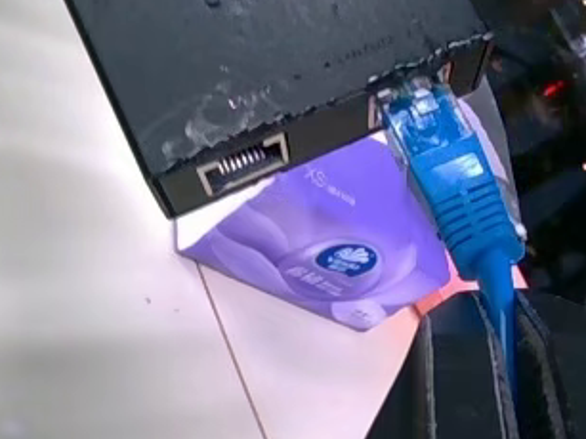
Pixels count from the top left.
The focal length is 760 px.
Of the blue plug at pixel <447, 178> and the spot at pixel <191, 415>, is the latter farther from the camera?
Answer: Yes
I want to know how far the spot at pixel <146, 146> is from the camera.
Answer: Looks like 11.3 cm.
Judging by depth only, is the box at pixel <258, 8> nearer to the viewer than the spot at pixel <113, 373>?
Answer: Yes
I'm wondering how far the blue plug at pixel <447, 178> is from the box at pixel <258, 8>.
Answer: About 4.1 cm, straight-line.
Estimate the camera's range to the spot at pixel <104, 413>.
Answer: 24.6 cm or so.
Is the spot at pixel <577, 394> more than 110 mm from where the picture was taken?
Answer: No
